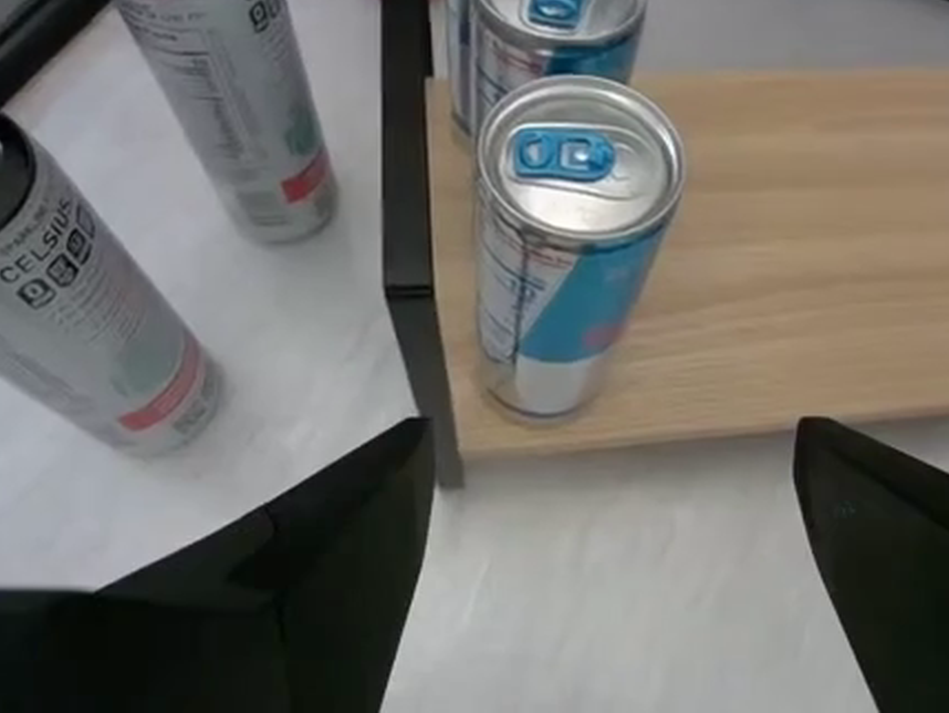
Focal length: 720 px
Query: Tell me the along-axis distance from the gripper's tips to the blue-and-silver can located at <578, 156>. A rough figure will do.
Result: 0.08 m
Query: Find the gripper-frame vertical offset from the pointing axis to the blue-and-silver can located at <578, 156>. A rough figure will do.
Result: up 0.03 m
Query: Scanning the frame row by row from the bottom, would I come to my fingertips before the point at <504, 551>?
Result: no
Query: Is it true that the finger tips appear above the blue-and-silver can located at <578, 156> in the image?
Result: no
